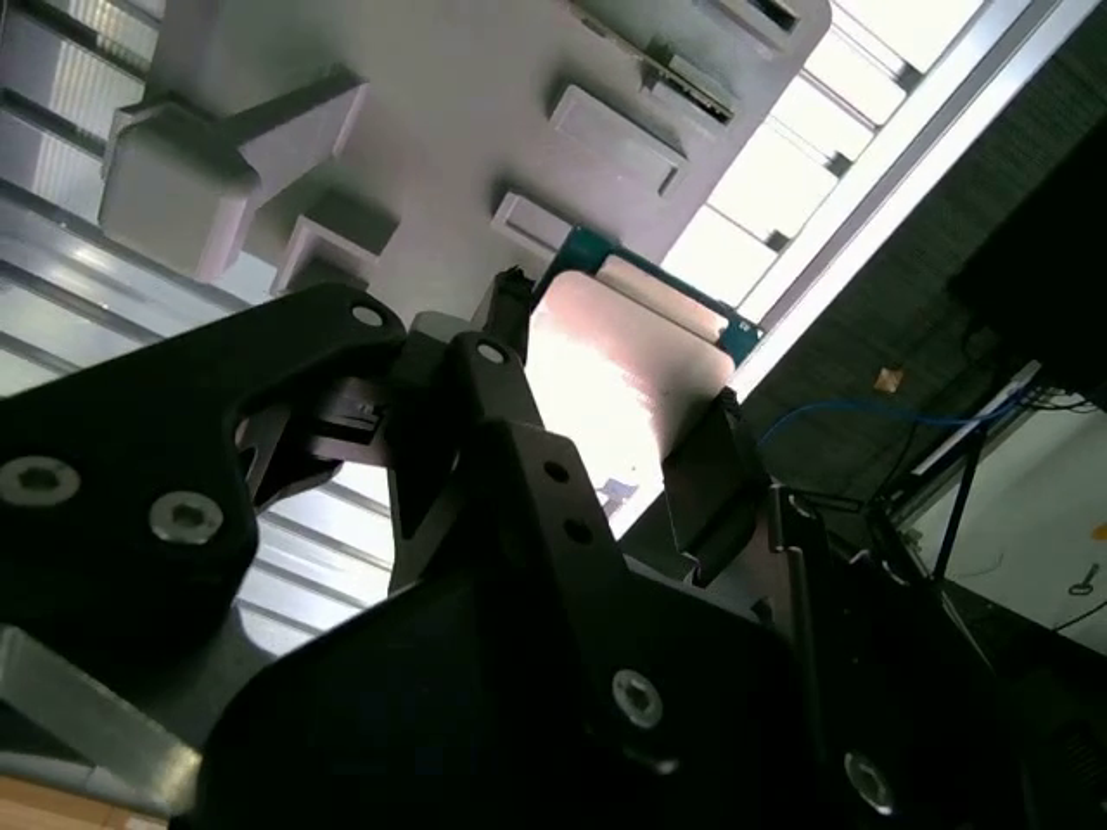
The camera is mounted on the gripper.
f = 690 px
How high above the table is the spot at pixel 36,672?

0.258 m

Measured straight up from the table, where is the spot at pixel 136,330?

0.000 m

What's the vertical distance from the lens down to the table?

0.292 m

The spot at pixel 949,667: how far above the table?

0.233 m

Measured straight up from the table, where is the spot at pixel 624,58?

0.000 m

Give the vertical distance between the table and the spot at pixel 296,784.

0.265 m

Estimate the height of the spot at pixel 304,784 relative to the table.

0.264 m

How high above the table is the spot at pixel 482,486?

0.222 m

